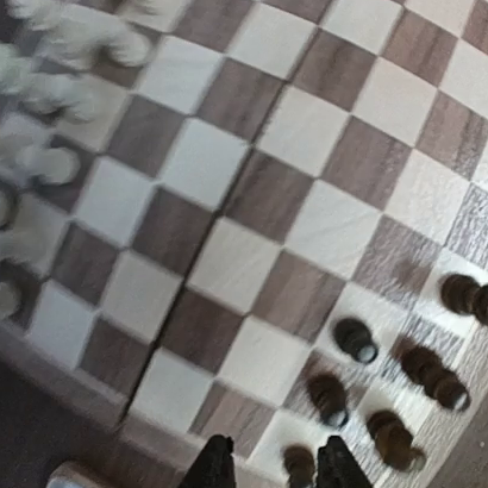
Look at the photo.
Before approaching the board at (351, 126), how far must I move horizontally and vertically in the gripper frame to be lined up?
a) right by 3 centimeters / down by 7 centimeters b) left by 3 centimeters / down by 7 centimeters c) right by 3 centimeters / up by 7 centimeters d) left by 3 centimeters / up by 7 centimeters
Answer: c) right by 3 centimeters / up by 7 centimeters
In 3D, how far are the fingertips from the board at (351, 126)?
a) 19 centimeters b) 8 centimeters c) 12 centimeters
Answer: c) 12 centimeters
